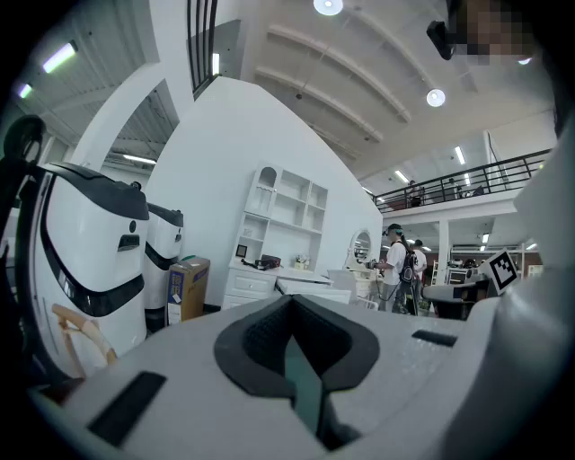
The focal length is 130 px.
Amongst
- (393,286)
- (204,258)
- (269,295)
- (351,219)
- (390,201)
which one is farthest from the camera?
(390,201)

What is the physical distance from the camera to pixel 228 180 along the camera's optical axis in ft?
5.17

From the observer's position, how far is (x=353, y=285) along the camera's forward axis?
1592 mm

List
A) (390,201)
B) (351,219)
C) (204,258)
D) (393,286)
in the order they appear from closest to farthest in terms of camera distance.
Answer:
(204,258)
(393,286)
(351,219)
(390,201)

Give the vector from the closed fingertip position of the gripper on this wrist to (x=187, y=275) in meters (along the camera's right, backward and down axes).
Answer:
(-0.719, -0.688, 0.273)

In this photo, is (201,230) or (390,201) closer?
(201,230)

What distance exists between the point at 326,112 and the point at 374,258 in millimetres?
5082

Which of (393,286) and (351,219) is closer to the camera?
(393,286)

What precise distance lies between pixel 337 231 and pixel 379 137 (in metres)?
5.27

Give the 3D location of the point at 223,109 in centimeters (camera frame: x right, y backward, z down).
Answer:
(-101.9, -158.2, -186.7)

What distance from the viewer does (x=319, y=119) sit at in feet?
13.66

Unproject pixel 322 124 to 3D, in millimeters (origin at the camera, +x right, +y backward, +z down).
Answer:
(1277, -4283, -3926)

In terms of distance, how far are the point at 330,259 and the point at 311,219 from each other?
0.69 meters

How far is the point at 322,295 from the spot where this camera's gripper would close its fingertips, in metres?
1.00

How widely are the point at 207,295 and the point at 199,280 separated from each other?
0.50 m

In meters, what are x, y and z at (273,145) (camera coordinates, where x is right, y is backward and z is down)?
(-0.228, -1.833, -1.253)

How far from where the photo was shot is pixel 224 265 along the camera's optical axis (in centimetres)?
148.6

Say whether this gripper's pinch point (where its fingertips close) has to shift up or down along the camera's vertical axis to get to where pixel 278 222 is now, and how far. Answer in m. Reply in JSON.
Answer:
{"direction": "up", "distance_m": 0.132}

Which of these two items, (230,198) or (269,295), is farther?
(230,198)

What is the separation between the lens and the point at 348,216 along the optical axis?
89.11 inches

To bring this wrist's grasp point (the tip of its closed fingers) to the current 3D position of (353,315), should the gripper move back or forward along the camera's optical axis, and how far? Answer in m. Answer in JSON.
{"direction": "back", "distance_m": 0.041}

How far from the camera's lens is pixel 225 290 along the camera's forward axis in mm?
957

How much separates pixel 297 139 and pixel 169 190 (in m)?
2.01

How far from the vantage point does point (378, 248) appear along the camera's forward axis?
2559mm

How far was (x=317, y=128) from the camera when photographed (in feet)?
14.21

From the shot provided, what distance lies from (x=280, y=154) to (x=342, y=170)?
1214mm

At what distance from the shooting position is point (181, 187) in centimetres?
136.0
